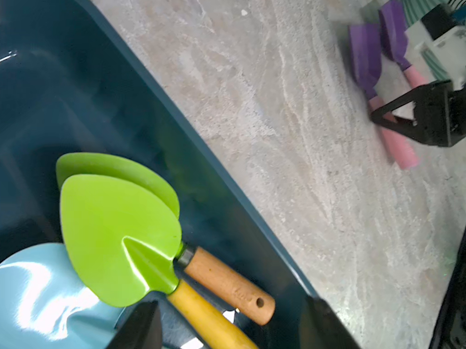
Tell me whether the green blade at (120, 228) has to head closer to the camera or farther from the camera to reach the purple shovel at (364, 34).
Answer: Farther.
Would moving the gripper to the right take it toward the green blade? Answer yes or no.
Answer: No.
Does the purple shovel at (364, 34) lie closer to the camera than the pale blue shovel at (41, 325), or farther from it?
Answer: Farther.
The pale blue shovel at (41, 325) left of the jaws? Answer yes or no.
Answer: Yes.
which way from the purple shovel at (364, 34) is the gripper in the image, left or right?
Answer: Left.
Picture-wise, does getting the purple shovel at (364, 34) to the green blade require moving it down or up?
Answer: Down.
